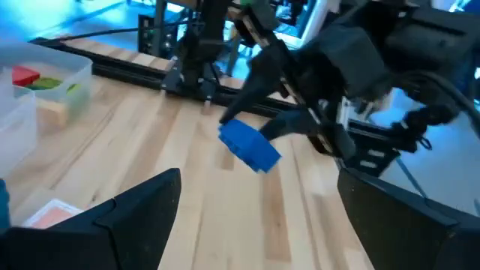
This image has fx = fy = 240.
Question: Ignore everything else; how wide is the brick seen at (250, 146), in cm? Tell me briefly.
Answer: The width of the brick seen at (250, 146) is 2.6 centimetres.

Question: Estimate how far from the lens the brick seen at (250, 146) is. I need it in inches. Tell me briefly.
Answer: The camera sees the brick seen at (250, 146) at a depth of 7.4 inches.

